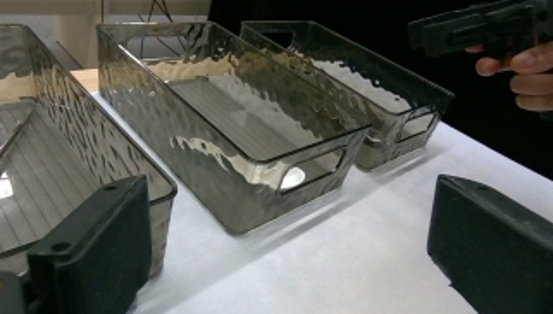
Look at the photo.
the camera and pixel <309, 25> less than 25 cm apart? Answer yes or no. No
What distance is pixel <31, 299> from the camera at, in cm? 6.3 cm
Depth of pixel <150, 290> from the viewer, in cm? 23.9 cm
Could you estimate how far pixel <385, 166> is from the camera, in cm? 45.0 cm
